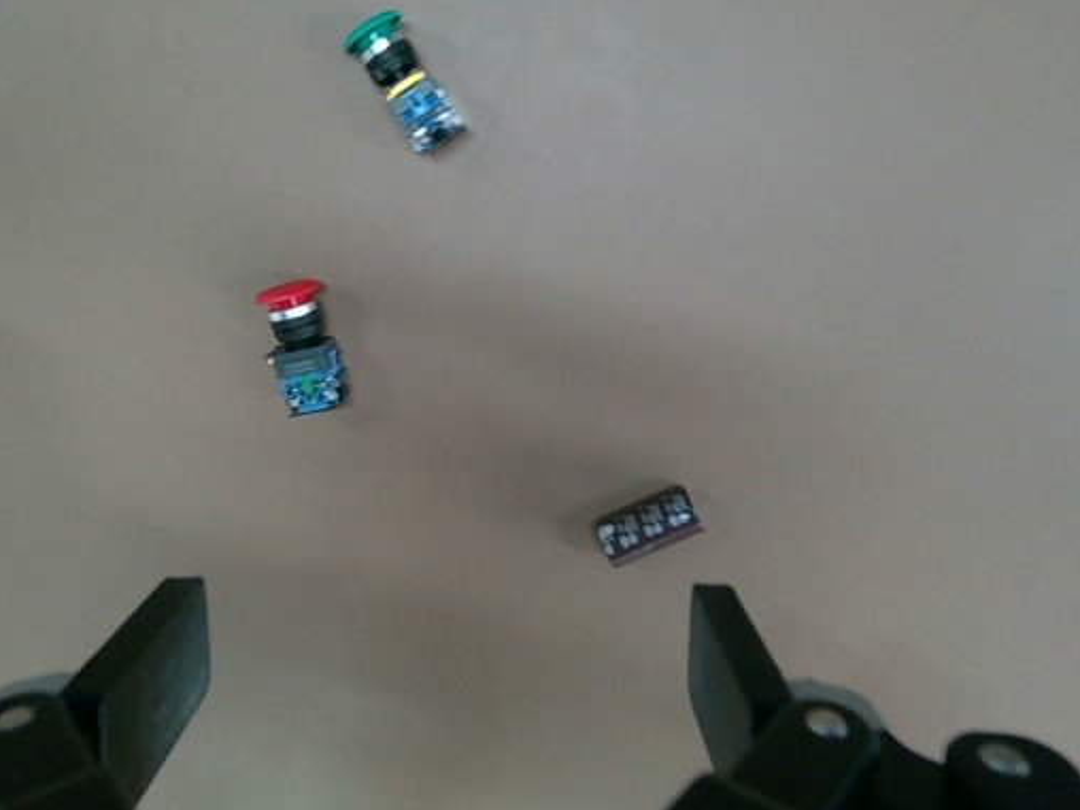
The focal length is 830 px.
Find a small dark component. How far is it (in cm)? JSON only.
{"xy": [645, 526], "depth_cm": 50.6}
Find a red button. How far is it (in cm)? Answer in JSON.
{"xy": [296, 292], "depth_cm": 48.8}
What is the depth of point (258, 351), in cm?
52.2
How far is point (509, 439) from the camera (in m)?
0.524
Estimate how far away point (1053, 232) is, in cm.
49.0
